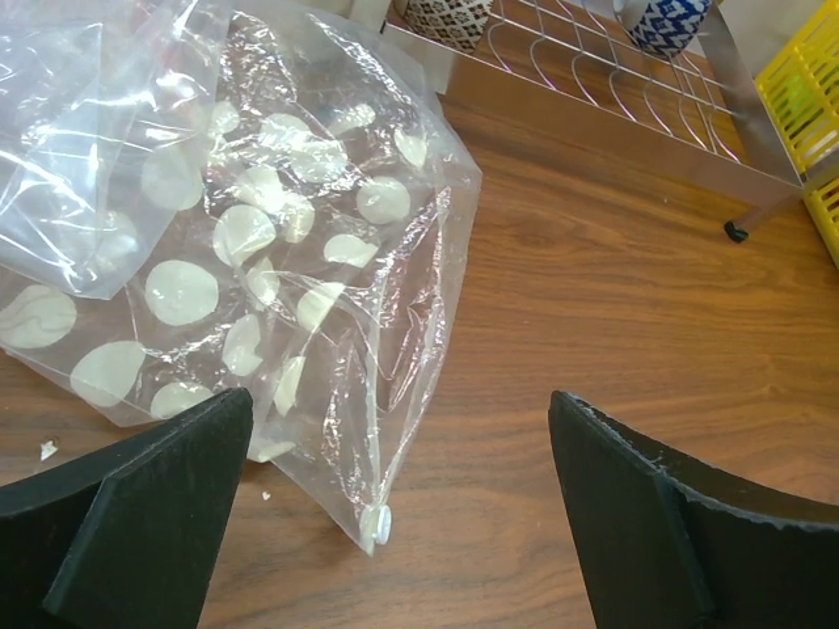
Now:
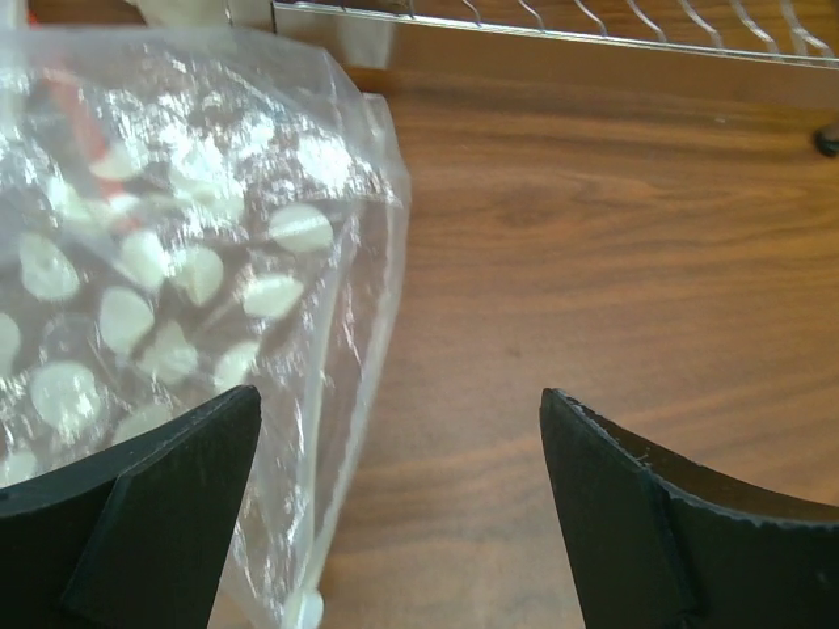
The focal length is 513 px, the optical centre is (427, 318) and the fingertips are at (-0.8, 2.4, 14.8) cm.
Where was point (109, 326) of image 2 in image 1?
[224, 239]
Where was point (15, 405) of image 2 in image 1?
[129, 295]
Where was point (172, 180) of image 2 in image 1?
[289, 133]
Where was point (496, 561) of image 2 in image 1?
[522, 512]
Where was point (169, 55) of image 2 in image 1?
[321, 27]
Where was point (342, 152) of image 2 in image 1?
[429, 140]
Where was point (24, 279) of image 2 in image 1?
[143, 187]
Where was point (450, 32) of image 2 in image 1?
[494, 71]
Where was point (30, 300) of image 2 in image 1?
[148, 206]
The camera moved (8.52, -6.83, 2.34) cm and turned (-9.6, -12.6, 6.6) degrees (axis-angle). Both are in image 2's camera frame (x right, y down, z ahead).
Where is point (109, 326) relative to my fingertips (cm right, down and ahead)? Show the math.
Same point in image 1: (224, 239)
Lens distortion: small
Without the rotation = (224, 239) rotated by (9.6, 12.6, -6.6) degrees = (329, 173)
Disparity in x = 329 - 109 = 220 px
Pixels from centre = 329 - 427 = -98 px
Depth = (focal length * move right - pixels from centre * move ahead) / disparity = (513 * 8.52 - (-98) * 2.34) / 220 = (4370.76 - (-229.32)) / 220 = 4600.08 / 220 = 20.9 cm
Right of the camera = (x - centre x) * depth / focal length = (109 - 427) * 20.9 / 513 = -13.0 cm
Down from the camera = (y - centre y) * depth / focal length = (326 - 318) * 20.9 / 513 = 0.3 cm
Offset = (right, down, depth) - fingertips = (-13.0, 0.3, 20.9) - (-0.8, 2.4, 14.8) = (-12.2, -2.1, 6.1) cm
Between the fingers? no
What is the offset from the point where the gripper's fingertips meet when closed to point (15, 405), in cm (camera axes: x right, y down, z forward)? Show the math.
Same point in image 1: (129, 295)
Lens distortion: small
Without the rotation = (129, 295) rotated by (9.6, 12.6, -6.6) degrees = (256, 240)
Disparity in x = 256 - 15 = 241 px
Pixels from centre = 256 - 427 = -171 px
Depth = (focal length * move right - pixels from centre * move ahead) / disparity = (513 * 8.52 - (-171) * 2.34) / 241 = (4370.76 - (-400.14)) / 241 = 4770.9 / 241 = 19.8 cm
Right of the camera: about -16.2 cm
Down from the camera: about 3.4 cm
Offset = (right, down, depth) - fingertips = (-16.2, 3.4, 19.8) - (-0.8, 2.4, 14.8) = (-15.4, 1.0, 5.0) cm
Between the fingers? no
